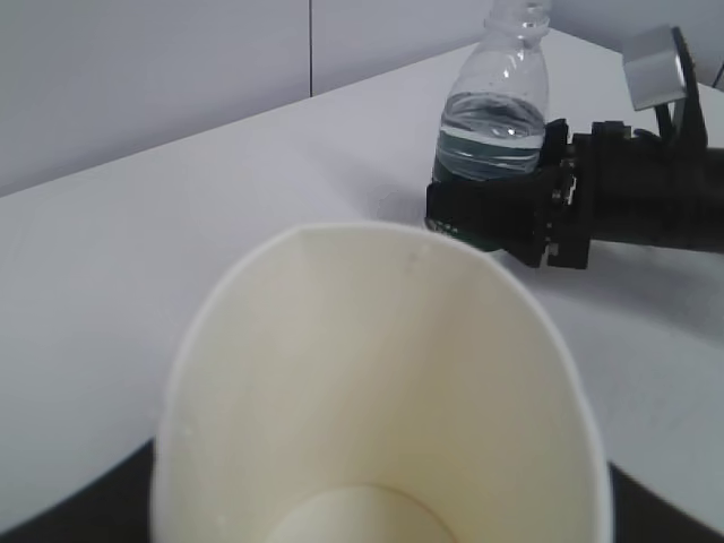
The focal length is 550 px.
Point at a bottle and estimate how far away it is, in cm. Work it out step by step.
Location: (493, 115)
Edge pixels: (454, 85), (546, 98)
Span in pixels = √((546 - 454)² + (98 - 85)²) = 93 px
Physical span ≈ 4.9 cm
Distance from the camera = focal length × physical span / span in pixels = 550 × 4.9 / 93 = 29.0 cm
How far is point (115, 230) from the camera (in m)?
0.38
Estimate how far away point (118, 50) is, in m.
0.42
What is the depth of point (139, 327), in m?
0.32
